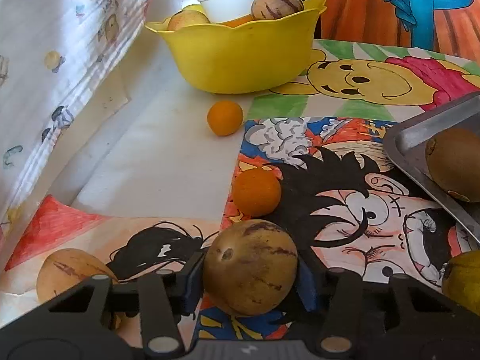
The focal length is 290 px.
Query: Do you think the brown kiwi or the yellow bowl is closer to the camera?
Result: The brown kiwi
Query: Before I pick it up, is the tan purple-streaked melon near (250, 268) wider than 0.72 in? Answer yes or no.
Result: Yes
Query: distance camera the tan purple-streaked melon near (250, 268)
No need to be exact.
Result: Around 5 in
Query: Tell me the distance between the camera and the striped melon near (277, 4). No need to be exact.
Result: Around 9 in
